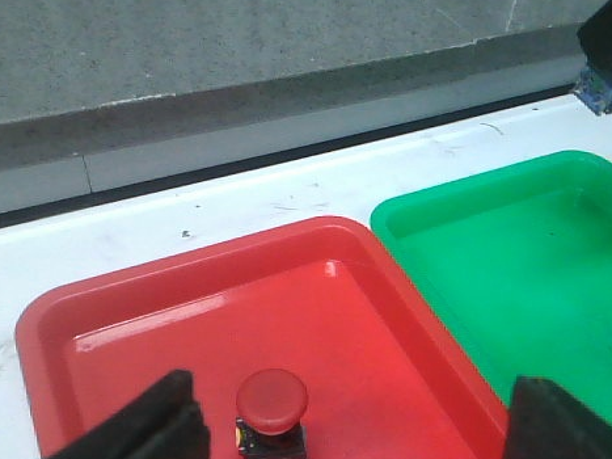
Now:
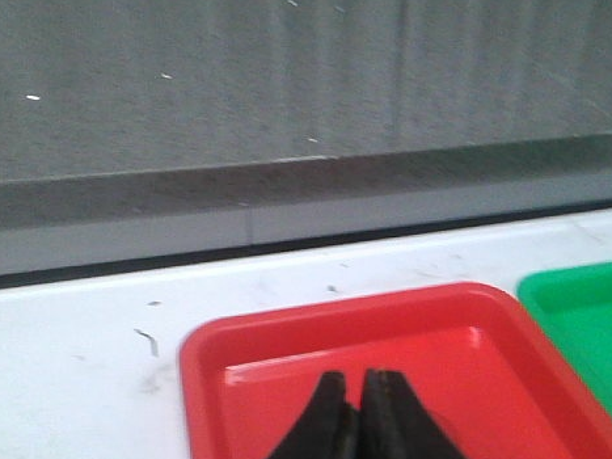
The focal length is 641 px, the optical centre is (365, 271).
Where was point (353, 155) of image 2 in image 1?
[190, 90]
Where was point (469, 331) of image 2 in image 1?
[327, 264]
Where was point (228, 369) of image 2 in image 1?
[77, 338]
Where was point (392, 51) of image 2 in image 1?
out of view
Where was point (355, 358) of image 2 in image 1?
[212, 308]
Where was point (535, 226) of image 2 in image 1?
[393, 144]
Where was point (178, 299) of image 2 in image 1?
[18, 263]
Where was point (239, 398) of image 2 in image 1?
[91, 367]
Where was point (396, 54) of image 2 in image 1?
out of view
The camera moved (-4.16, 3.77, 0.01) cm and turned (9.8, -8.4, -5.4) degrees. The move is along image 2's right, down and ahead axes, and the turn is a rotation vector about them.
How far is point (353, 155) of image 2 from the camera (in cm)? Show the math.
In image 1: (190, 90)
Lens distortion: small
Corrected for the turn = (190, 90) rotated by (-9.8, 8.4, 5.4) degrees = (304, 197)
Disparity in x = 304 - 353 = -49 px
Pixels from centre = 304 - 365 = -61 px
Depth = (focal length × move right - pixels from centre × move ahead) / disparity = (641 × (-4.16) - (-61) × 0.01) / (-49) = (-2666.56 - (-0.61)) / (-49) = -2665.95 / (-49) = 54.4 cm
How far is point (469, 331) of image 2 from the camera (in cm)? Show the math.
In image 1: (327, 264)
Lens distortion: small
Corrected for the turn = (327, 264) rotated by (-9.8, 8.4, 5.4) degrees = (417, 376)
Disparity in x = 417 - 469 = -52 px
Pixels from centre = 417 - 365 = 52 px
Depth = (focal length × move right - pixels from centre × move ahead) / disparity = (641 × (-4.16) - 52 × 0.01) / (-52) = (-2666.56 - 0.52) / (-52) = -2667.08 / (-52) = 51.3 cm
